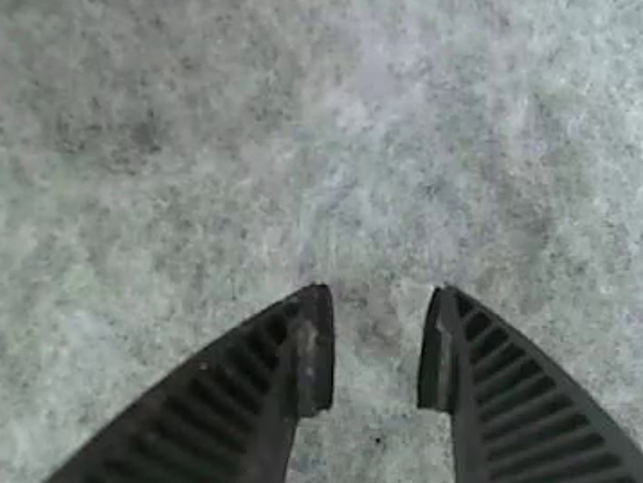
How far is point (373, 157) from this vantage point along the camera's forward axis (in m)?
0.150

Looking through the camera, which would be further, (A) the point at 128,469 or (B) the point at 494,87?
(B) the point at 494,87

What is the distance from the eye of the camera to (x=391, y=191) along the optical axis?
0.495 feet

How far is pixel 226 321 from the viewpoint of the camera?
0.469 feet

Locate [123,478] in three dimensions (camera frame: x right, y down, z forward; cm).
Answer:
(-2.1, 2.5, 9.2)

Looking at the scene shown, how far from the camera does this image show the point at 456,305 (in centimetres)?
12.9

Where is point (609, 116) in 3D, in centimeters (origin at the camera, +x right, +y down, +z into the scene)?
(6.0, -2.6, 16.4)

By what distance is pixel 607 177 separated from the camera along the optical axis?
0.163m

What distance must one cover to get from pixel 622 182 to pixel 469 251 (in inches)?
1.50

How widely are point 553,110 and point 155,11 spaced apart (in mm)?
79

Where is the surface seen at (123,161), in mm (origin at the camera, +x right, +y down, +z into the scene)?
(-33, -14, 140)

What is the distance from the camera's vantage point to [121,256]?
139mm

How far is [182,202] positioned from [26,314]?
0.030 meters

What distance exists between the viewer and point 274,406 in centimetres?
10.9

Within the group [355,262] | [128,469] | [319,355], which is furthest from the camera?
[355,262]

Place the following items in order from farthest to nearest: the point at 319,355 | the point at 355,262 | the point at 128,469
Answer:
the point at 355,262 > the point at 319,355 > the point at 128,469

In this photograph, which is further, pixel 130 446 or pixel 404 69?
pixel 404 69

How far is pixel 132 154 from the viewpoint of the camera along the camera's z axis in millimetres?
140

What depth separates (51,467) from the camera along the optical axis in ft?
0.448

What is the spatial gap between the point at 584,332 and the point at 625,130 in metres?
0.043

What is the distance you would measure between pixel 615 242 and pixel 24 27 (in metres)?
0.117

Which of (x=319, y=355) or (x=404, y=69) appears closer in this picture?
(x=319, y=355)
